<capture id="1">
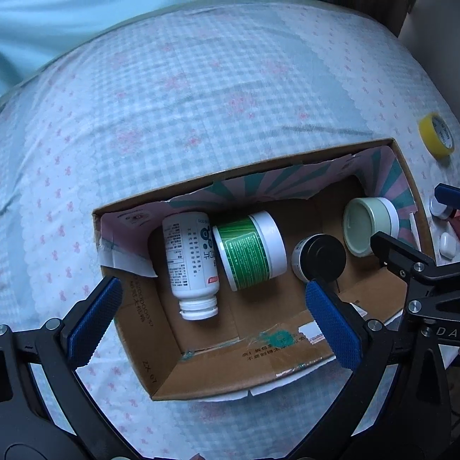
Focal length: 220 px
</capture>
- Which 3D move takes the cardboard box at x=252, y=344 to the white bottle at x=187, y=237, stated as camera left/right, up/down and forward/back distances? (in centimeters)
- 6.0 centimetres to the left; 10.4 centimetres up; 0.9 centimetres forward
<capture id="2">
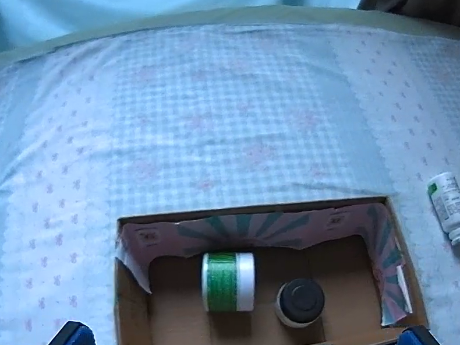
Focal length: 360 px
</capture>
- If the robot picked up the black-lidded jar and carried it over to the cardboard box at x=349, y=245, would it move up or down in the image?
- up
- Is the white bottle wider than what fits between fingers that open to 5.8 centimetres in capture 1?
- no
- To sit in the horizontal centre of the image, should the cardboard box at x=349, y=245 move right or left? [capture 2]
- left
